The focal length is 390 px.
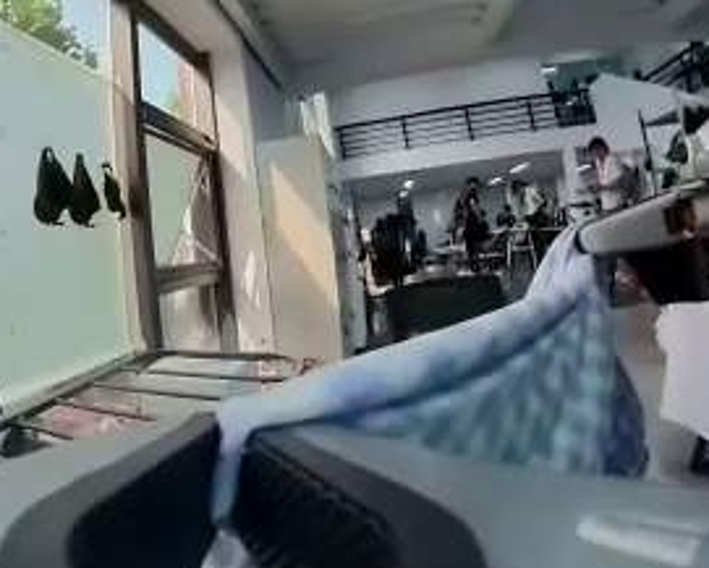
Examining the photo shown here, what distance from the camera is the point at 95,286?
128.7cm

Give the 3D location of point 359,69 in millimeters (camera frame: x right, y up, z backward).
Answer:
(136, 1971, -3440)

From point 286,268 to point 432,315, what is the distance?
1.101 meters

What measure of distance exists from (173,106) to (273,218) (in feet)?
3.092

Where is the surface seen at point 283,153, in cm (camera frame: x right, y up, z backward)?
(-41.2, 81.2, -235.6)

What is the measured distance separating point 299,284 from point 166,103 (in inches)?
53.71

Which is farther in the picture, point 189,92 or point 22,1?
point 189,92

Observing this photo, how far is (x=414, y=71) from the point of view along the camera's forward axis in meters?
3.495

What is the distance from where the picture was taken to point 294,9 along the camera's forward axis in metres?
2.475

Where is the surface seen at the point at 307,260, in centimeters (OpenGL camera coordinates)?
(-27.8, 14.0, -241.4)

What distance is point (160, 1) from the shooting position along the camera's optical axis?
5.248 ft

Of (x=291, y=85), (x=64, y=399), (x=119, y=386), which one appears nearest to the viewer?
(x=64, y=399)

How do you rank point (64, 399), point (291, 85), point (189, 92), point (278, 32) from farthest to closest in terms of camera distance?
1. point (291, 85)
2. point (278, 32)
3. point (189, 92)
4. point (64, 399)

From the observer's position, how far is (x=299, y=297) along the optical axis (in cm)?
244.4

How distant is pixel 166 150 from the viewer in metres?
1.865

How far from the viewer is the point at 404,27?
3.104 m

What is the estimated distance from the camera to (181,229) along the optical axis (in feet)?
6.665

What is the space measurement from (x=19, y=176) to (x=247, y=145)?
1.610m

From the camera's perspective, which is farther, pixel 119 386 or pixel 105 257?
pixel 105 257

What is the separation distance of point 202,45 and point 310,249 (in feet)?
5.057

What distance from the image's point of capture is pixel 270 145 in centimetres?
235.6

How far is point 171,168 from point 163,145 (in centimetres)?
14.5
